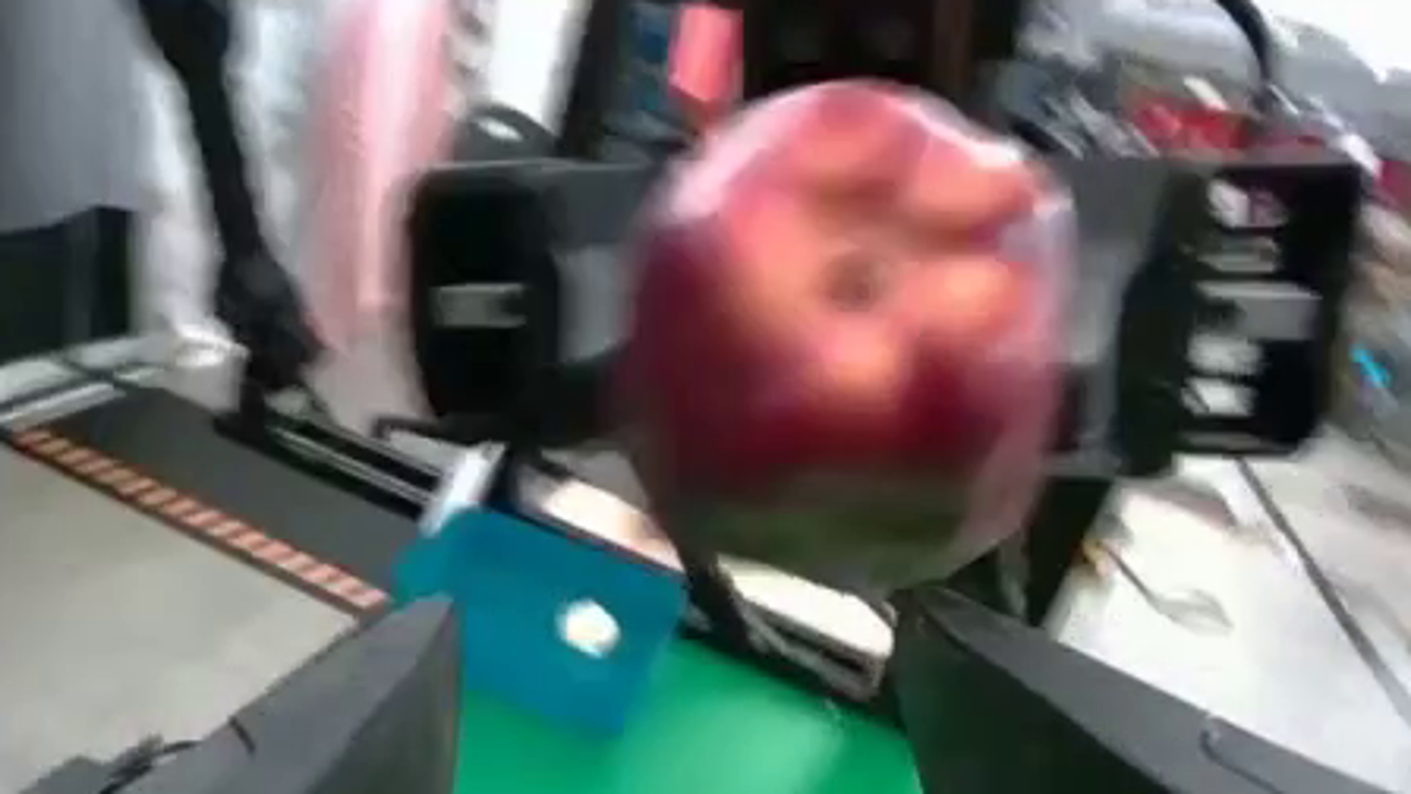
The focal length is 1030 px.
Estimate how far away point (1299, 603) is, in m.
3.51
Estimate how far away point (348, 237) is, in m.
3.52
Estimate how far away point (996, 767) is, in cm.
8.4
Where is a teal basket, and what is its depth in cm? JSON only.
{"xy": [555, 590], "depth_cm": 78.5}
